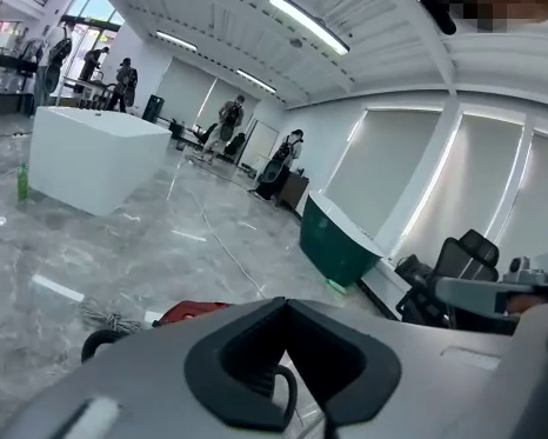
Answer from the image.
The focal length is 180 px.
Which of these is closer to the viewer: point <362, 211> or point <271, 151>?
point <362, 211>
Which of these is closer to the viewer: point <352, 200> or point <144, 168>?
point <144, 168>
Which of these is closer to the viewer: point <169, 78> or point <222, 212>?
point <222, 212>
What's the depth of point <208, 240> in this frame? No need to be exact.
roughly 144 cm
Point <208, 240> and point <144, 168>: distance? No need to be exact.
roughly 101 cm
